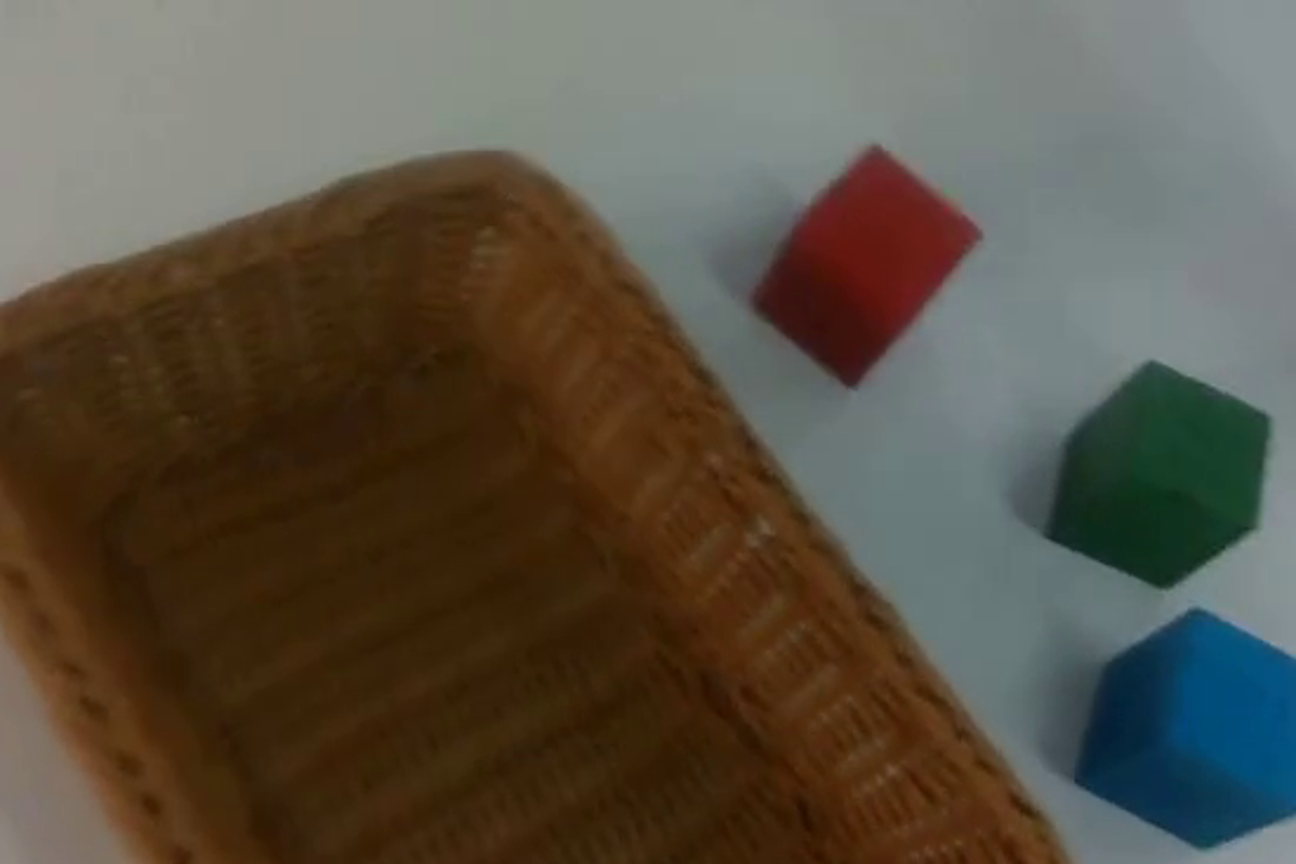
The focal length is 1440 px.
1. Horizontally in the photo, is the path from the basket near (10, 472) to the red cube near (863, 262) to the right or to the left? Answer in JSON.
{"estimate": "right"}
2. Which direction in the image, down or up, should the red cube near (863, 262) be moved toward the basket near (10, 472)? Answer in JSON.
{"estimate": "down"}
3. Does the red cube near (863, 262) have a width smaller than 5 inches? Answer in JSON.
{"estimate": true}
